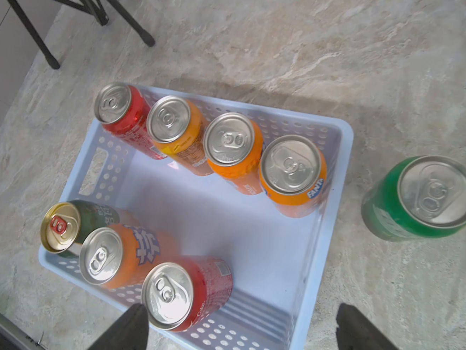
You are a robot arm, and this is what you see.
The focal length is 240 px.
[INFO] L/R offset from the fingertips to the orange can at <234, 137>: left: 0.9 centimeters
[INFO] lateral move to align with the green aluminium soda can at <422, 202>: right: 14.2 centimeters
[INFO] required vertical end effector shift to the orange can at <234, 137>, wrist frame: up: 1.5 centimeters
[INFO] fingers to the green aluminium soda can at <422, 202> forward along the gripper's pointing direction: 9.9 centimeters
